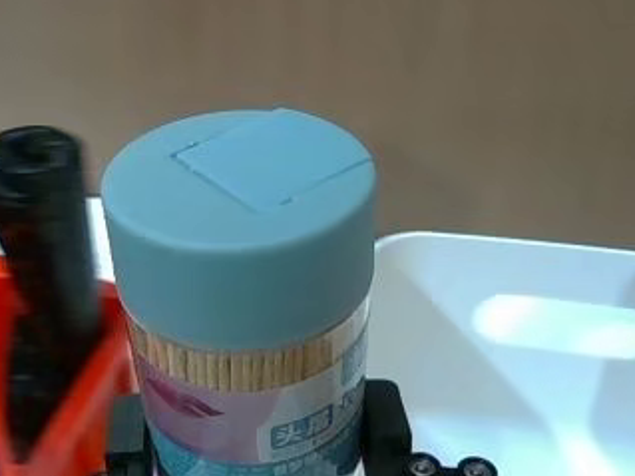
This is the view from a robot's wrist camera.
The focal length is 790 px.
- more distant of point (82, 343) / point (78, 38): point (78, 38)
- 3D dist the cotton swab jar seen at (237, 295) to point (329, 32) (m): 0.371
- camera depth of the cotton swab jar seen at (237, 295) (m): 0.111
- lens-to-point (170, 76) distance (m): 0.500
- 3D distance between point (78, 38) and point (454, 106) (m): 0.246
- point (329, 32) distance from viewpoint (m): 0.458
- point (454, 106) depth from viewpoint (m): 0.468
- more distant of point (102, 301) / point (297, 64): point (297, 64)
